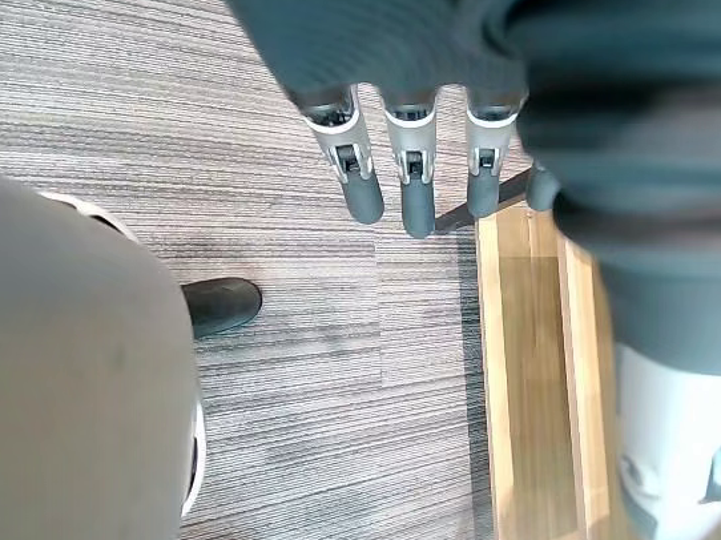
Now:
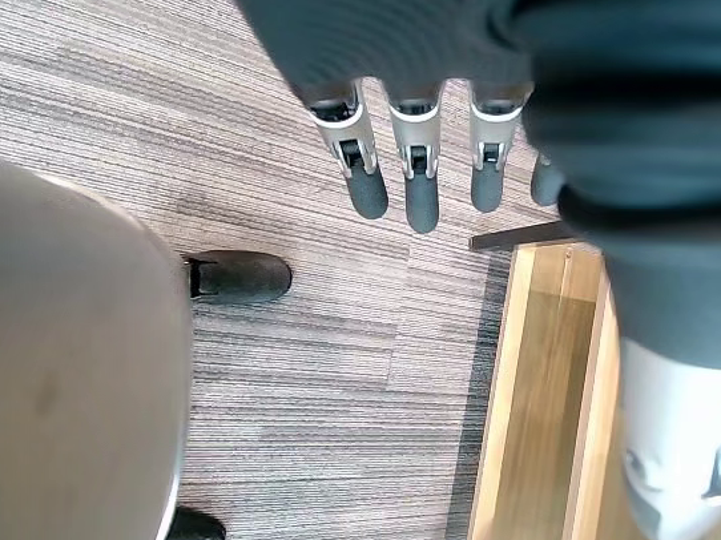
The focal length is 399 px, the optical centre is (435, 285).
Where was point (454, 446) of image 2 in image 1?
[462, 426]
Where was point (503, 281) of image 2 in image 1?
[473, 256]
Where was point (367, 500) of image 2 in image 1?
[389, 498]
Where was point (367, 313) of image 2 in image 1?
[346, 316]
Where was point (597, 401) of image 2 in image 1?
[578, 345]
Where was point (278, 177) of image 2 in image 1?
[225, 202]
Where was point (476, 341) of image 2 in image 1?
[461, 320]
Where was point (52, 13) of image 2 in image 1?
out of view
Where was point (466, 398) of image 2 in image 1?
[463, 378]
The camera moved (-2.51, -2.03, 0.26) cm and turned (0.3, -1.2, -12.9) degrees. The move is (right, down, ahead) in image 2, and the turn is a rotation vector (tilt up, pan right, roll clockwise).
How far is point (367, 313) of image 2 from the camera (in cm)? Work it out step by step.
Match in image 1: (346, 316)
Lens distortion: small
Without the rotation = (346, 316) rotated by (-0.3, 1.2, 12.9) degrees = (350, 298)
Shift in x = 350 - 367 = -17 px
Pixels from centre = 350 - 435 = -85 px
Depth = (focal length · move right - pixels from centre · move ahead) / shift = (399 · (-2.51) - (-85) · 0.26) / (-17) = (-1001.49 - (-22.1)) / (-17) = -979.39 / (-17) = 57.6 cm
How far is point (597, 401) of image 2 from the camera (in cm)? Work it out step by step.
Match in image 1: (578, 345)
Lens distortion: small
Without the rotation = (578, 345) rotated by (-0.3, 1.2, 12.9) degrees = (570, 379)
Shift in x = 570 - 597 = -27 px
Pixels from centre = 570 - 435 = 135 px
Depth = (focal length · move right - pixels from centre · move ahead) / shift = (399 · (-2.51) - 135 · 0.26) / (-27) = (-1001.49 - 35.1) / (-27) = -1036.59 / (-27) = 38.4 cm
